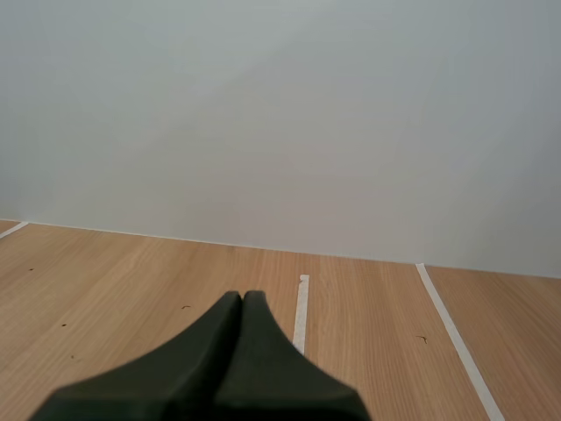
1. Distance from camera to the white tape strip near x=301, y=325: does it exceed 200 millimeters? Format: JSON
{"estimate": true}
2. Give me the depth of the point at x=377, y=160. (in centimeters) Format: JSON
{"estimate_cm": 43.4}
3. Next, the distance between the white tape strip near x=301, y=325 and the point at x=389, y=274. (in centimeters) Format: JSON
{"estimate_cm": 16.4}
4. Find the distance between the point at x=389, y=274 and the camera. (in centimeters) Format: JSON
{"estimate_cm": 46.2}
